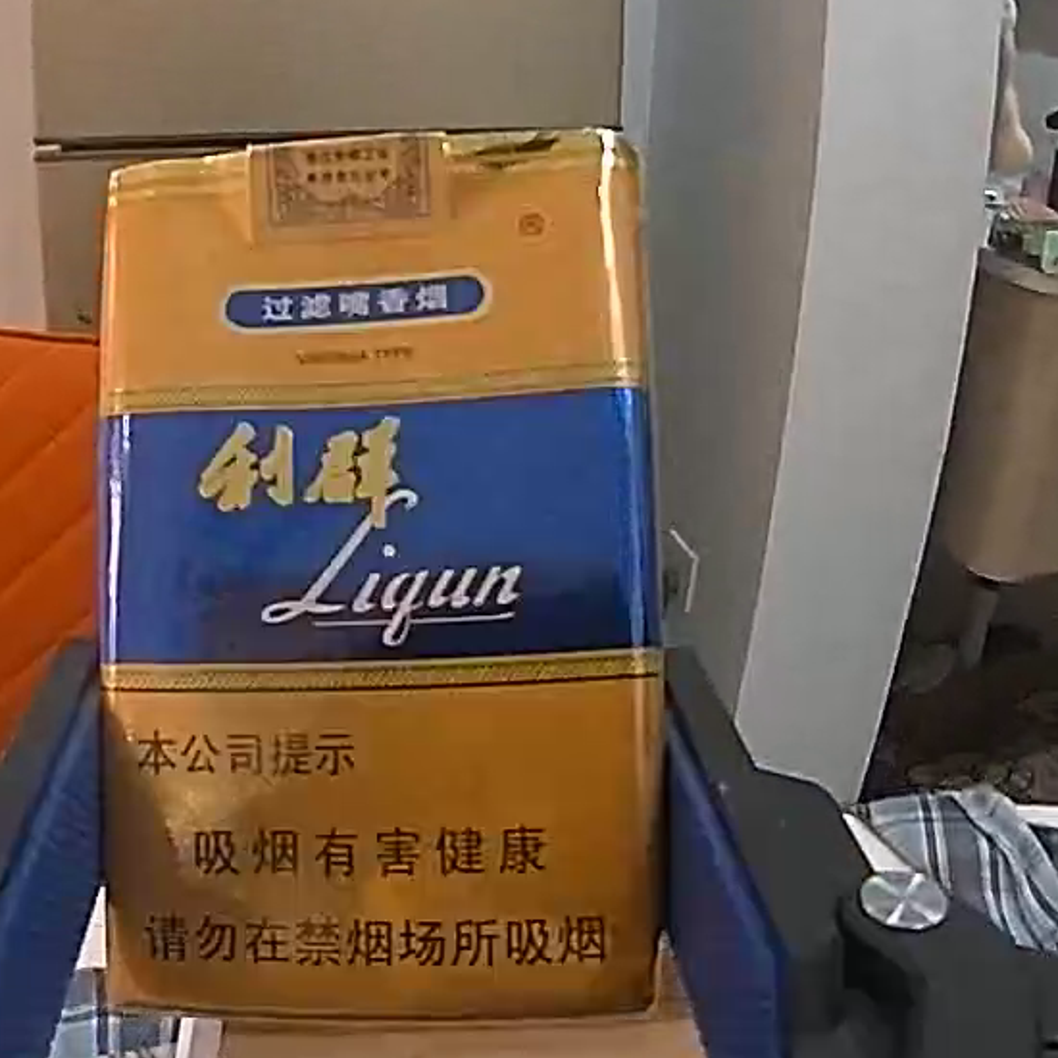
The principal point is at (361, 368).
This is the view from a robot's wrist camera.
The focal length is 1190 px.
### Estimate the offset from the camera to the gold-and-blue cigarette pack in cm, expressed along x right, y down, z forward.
(0.2, 3.0, 9.9)

